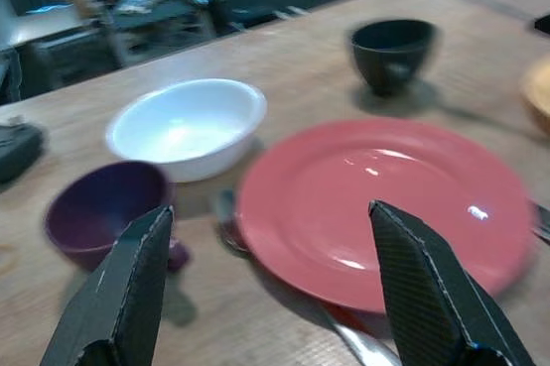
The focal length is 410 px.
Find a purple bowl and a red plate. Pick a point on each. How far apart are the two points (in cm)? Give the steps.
Purple bowl: pixel (71, 224), depth ≈ 31.5 cm
Red plate: pixel (308, 191), depth ≈ 35.3 cm
Offset in the image plane ≈ 19.2 cm
Depth offset = 35.3 - 31.5 = 3.8 cm
Total distance = √(offset in the image plane² + depth offset²) = √(19.2² + 3.8²) = 19.6 cm
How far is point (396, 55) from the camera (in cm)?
41.7
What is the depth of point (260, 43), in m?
0.681
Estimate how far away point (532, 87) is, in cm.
40.3
